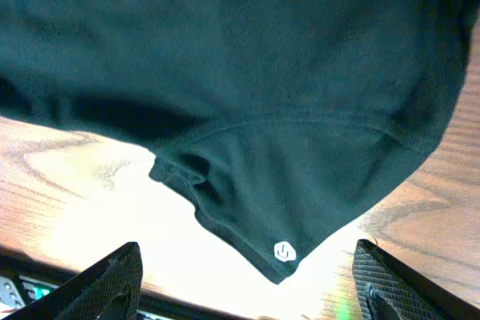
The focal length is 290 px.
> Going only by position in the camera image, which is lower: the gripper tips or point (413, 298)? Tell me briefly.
In the camera image, point (413, 298) appears lower than the gripper tips.
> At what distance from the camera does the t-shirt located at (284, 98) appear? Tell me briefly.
Roughly 18.6 centimetres from the viewpoint.
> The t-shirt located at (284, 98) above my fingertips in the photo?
Yes.
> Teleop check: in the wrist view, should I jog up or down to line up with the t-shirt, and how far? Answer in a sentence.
Nudge it 2.9 centimetres up.
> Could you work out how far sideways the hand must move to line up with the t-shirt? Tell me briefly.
Best guess: 2.5 centimetres right.
